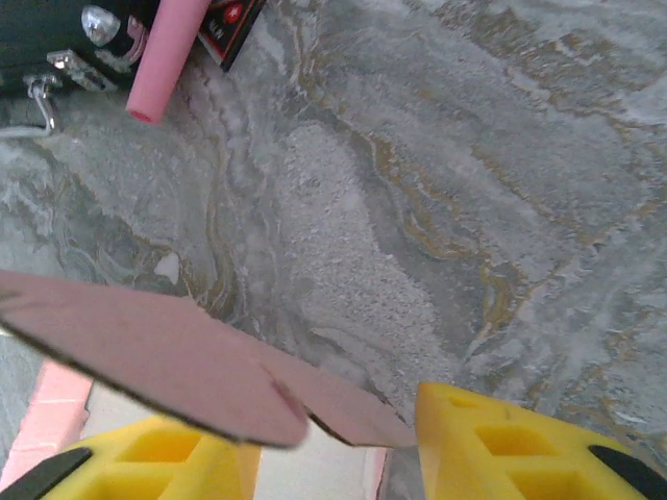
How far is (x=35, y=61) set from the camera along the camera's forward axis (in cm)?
29.3

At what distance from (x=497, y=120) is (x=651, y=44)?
0.254 feet

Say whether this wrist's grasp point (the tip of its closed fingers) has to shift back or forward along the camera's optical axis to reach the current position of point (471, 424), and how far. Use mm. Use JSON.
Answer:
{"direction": "back", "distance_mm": 23}

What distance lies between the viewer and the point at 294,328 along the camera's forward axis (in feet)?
0.732

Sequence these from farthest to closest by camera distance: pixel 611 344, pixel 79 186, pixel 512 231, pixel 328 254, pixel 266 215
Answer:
pixel 79 186 → pixel 266 215 → pixel 328 254 → pixel 512 231 → pixel 611 344

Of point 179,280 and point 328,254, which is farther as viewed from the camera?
point 179,280

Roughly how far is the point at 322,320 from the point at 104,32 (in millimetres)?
228

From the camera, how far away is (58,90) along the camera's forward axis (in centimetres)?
32.3

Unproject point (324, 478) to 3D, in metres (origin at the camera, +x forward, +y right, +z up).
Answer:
(0.198, -0.005, -0.112)

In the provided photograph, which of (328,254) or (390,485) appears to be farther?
(328,254)

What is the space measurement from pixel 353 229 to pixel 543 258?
96 mm

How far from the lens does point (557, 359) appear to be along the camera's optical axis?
177mm

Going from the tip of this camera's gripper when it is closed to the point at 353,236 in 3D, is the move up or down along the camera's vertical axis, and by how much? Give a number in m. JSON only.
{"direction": "up", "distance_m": 0.043}

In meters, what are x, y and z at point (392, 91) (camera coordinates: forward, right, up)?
(0.239, 0.034, 0.094)

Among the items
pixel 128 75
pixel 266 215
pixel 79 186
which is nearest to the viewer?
pixel 266 215

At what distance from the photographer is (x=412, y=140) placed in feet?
0.745

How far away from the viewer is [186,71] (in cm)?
30.5

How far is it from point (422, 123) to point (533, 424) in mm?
188

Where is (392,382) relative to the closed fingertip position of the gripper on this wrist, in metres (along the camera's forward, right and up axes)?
(0.105, 0.027, -0.029)

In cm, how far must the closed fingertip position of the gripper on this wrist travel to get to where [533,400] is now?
12.3

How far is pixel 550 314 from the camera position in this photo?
18.2 centimetres

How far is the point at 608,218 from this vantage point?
0.604 feet

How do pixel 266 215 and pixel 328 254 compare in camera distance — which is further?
pixel 266 215

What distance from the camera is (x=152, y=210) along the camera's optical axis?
0.920ft

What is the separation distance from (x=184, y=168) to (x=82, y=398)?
0.161 m

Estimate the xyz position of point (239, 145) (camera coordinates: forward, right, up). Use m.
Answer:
(0.269, -0.063, 0.070)

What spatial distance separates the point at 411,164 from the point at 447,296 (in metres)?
0.075
